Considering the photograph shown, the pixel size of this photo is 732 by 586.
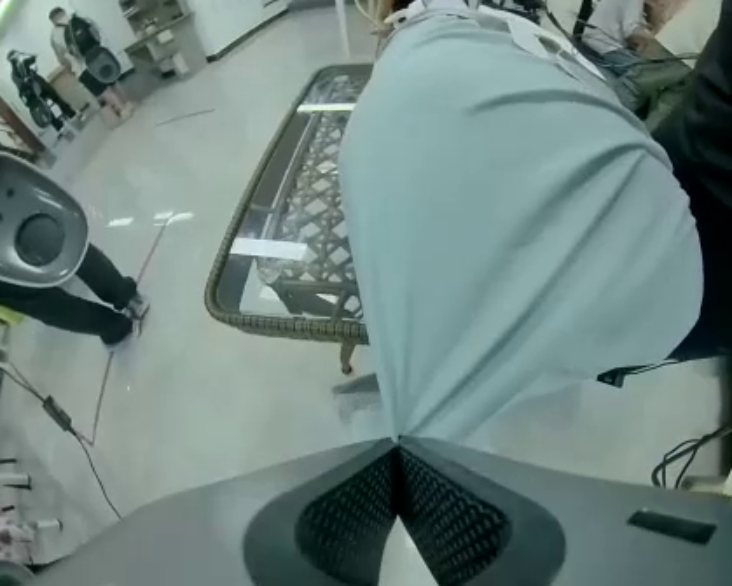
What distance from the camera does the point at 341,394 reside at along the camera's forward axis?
86.5 cm

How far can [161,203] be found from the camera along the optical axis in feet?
4.632

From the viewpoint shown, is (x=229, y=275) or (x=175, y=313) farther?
(x=175, y=313)

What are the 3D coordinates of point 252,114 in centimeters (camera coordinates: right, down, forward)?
(-84.4, -129.3, 168.6)

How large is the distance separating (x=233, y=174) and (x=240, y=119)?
25.45 inches

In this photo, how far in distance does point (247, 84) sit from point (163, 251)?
176.0 cm

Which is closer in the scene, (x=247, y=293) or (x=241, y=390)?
(x=247, y=293)

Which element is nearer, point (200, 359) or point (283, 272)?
point (283, 272)

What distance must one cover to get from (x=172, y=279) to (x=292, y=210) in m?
1.169

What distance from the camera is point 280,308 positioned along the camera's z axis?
0.981ft

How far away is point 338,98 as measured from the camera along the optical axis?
0.470 metres

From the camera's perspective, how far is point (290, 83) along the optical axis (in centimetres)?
184.5

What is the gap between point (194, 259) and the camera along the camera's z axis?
46.74 inches

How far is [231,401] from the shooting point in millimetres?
903

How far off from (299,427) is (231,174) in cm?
139.7

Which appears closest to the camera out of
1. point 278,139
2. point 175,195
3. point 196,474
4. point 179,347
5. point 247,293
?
point 247,293

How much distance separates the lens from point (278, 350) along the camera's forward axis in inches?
37.63

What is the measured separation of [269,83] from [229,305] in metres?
2.500

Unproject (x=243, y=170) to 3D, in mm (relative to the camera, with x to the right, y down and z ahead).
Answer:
(-708, -703, 1410)

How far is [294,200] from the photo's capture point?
363mm

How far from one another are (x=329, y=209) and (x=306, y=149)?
14.2 centimetres

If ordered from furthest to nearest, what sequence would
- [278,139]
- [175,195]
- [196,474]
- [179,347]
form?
[175,195] → [179,347] → [196,474] → [278,139]

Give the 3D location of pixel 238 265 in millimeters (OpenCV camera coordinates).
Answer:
(-160, -36, 320)
